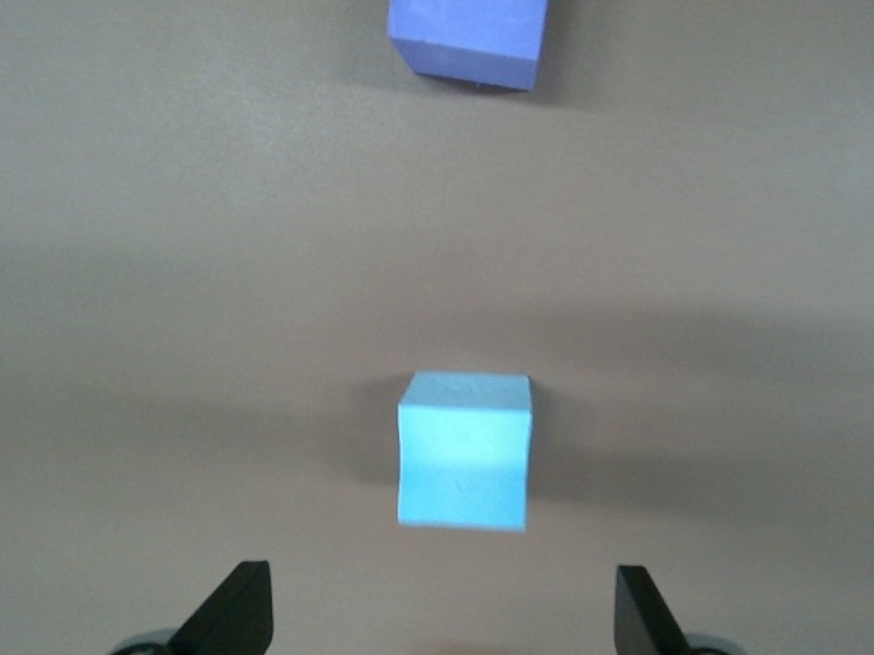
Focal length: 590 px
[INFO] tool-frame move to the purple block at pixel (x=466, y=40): right by 0.003 m, up by 0.179 m and forward by 0.085 m
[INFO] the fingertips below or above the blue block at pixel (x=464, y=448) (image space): below
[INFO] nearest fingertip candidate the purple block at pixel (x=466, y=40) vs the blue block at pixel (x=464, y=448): blue block
